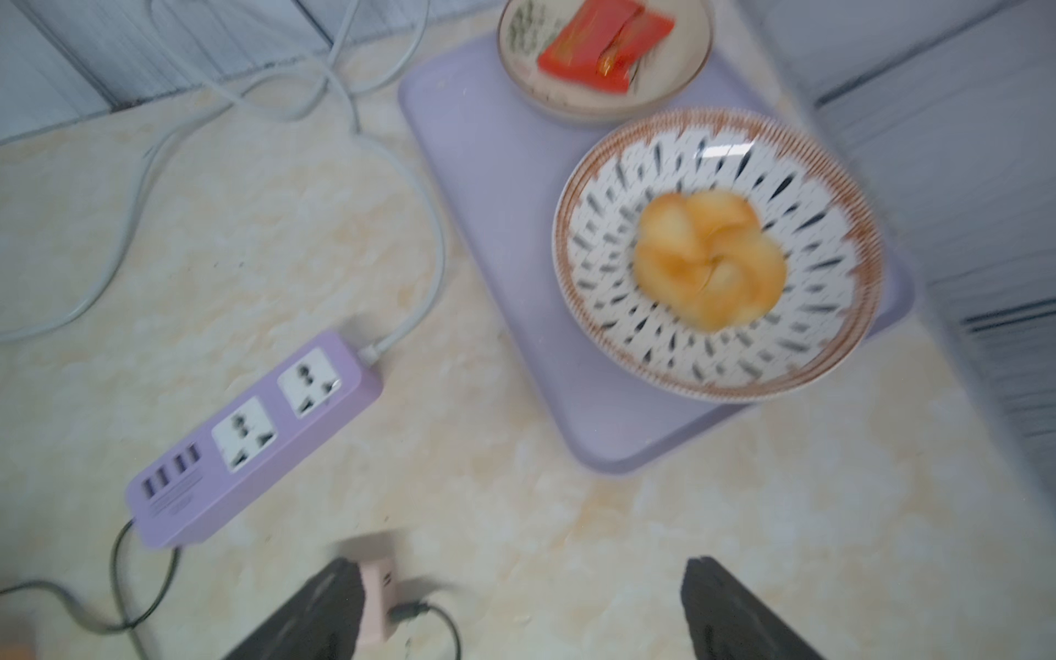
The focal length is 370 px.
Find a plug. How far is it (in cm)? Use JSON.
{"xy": [236, 455], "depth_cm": 22.5}
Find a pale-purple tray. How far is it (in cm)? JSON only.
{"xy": [504, 154], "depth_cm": 30.7}
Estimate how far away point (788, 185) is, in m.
0.252
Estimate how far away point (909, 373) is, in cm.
23.7
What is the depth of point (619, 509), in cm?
22.8
